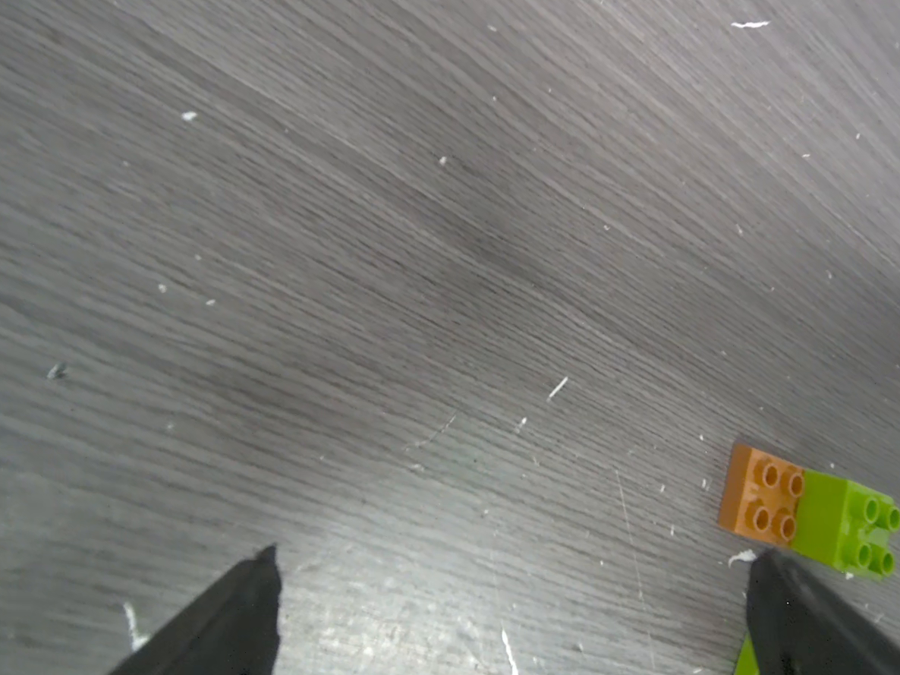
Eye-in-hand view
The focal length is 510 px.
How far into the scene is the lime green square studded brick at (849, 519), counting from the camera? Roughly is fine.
20 cm
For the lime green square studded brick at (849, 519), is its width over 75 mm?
no
